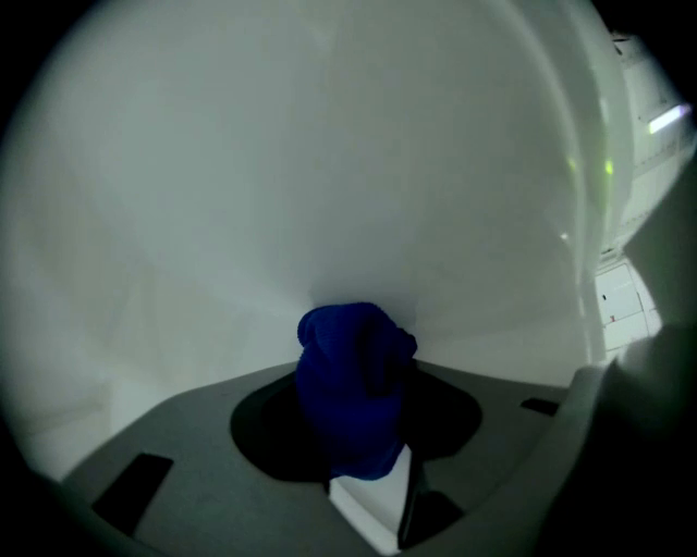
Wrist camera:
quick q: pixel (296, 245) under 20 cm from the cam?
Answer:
yes
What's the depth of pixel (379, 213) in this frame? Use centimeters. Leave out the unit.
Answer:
8.4
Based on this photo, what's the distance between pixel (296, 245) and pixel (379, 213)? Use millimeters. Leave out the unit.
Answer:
50
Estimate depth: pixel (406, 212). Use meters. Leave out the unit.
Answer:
0.084
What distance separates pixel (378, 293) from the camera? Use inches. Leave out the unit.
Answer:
3.9
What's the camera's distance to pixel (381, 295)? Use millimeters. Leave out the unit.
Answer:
100
